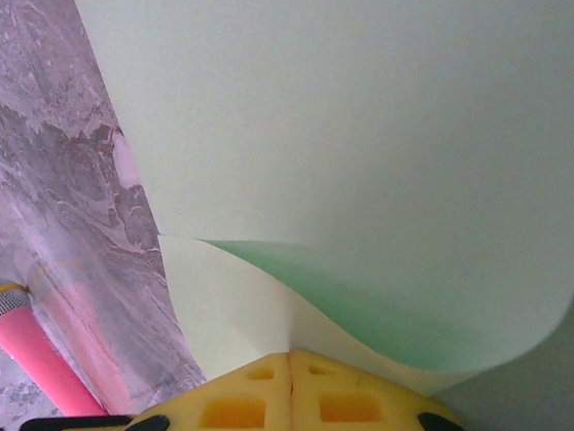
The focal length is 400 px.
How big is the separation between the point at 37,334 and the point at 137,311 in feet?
0.846

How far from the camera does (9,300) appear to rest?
361mm

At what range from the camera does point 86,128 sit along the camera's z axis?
127mm

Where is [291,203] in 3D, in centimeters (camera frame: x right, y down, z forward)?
(0.1, -0.2, 7.4)

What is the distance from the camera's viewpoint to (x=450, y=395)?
0.065 metres

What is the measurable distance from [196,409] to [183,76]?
2.46 inches

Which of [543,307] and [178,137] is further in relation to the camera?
[178,137]

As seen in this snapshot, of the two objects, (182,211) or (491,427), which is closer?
(491,427)

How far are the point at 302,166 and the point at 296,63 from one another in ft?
0.055

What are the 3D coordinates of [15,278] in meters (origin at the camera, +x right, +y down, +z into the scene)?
(-0.284, 0.066, 0.419)

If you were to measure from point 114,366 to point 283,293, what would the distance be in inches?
7.98

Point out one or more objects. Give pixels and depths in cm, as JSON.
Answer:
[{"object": "sheet", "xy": [371, 126], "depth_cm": 5.7}, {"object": "pink marker", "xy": [22, 347], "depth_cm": 34.4}]

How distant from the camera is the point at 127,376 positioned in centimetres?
22.9

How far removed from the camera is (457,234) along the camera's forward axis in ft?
0.176

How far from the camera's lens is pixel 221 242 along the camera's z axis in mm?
96

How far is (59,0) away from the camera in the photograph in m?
0.107

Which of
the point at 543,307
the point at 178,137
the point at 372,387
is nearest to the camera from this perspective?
the point at 543,307

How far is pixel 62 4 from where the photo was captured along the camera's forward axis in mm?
107
